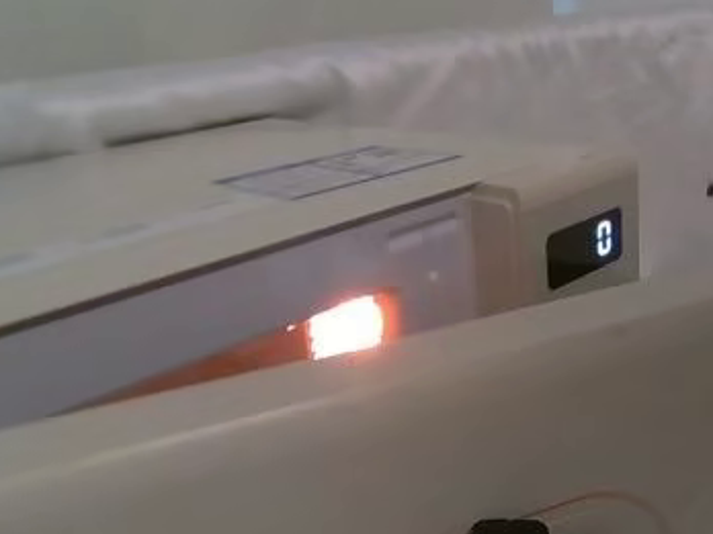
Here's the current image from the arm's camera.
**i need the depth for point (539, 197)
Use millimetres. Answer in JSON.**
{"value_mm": 308}

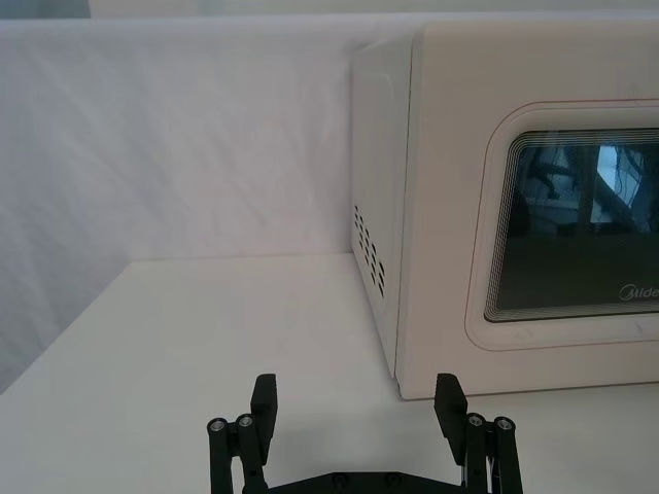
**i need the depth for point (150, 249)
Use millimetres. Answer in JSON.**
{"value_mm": 552}

